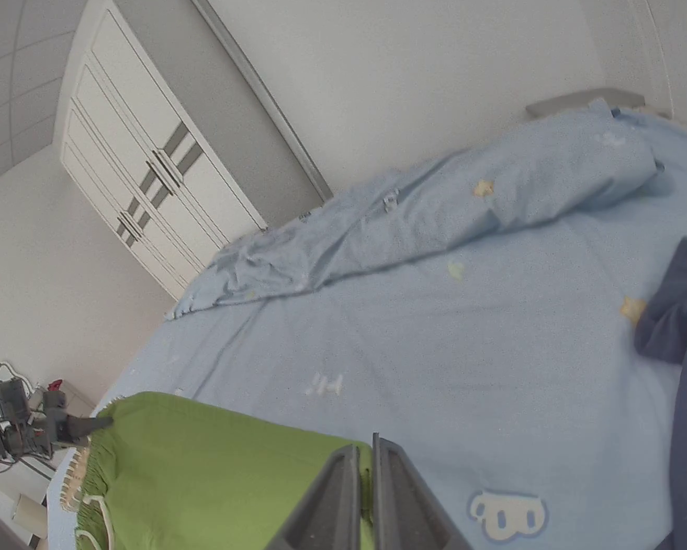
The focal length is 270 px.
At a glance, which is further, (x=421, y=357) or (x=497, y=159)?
(x=497, y=159)

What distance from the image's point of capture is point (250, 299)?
66.6 centimetres

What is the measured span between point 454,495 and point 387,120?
145.0 centimetres

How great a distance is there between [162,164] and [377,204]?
1.323 metres

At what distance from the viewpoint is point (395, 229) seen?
450 mm

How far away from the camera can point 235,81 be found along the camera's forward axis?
126.4 centimetres

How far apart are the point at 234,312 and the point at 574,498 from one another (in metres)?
0.727

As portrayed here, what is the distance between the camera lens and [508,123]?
3.364ft

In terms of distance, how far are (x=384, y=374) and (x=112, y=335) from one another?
297.8 centimetres

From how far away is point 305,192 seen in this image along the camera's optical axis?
61.23 inches

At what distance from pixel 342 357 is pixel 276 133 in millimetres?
1499

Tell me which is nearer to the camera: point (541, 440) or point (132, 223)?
point (541, 440)

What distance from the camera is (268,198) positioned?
131.9cm

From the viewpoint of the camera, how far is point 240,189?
47.09 inches

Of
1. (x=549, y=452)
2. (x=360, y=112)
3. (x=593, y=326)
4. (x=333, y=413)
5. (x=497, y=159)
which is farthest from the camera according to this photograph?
(x=360, y=112)

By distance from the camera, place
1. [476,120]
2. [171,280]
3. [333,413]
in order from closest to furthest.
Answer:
1. [333,413]
2. [476,120]
3. [171,280]

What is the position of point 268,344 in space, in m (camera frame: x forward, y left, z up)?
(0.452, 0.131, -0.117)

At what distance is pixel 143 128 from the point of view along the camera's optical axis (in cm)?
113.6

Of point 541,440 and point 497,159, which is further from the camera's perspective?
point 497,159

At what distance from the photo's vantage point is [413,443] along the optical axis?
7.59 inches

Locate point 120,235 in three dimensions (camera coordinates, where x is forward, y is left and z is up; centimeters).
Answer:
(187.7, 183.0, 36.6)

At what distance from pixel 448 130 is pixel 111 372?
3499 millimetres

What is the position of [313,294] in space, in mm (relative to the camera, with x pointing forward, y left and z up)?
(511, 58, -37)
